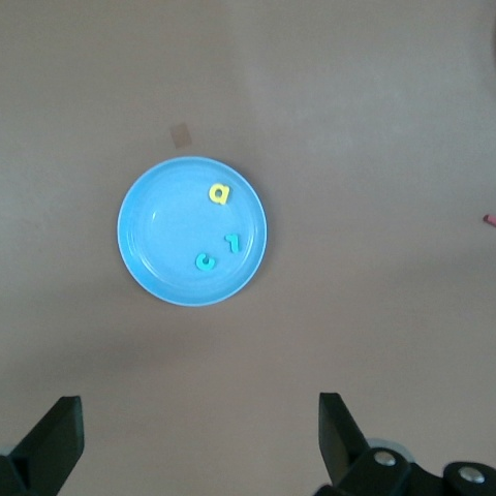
Estimate the sideways and vertical offset of the blue plate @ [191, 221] from the gripper's line of sight. Reply in plain English.
Answer:
The move is 0.040 m left and 0.070 m up.
how far in front of the tool tip is the blue plate, along the approach
Reply in plain English.
Answer:
Around 0.390 m forward.
